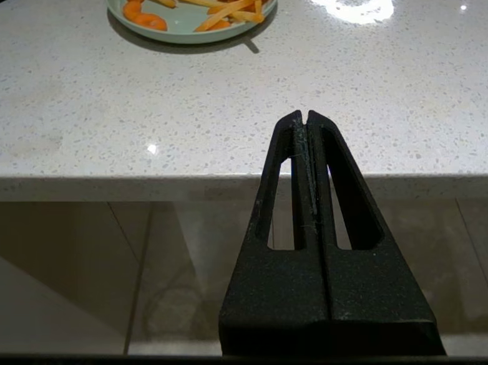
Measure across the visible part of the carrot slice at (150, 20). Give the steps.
True size ~ 3.4 cm
Endpoints: (136, 16), (167, 25)
Size in pixels = sqrt((167 - 136)**2 + (25 - 16)**2) = 32 px
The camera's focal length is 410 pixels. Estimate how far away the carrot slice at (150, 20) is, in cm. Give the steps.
Depth = focal length * true size / size in pixels = 410 * 3.4 / 32 = 43.6 cm
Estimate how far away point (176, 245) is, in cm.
120.6
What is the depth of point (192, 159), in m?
0.333
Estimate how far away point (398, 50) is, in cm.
43.9
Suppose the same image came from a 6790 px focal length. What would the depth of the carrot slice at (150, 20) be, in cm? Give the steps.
Depth = focal length * true size / size in pixels = 6790 * 3.4 / 32 = 721.4 cm
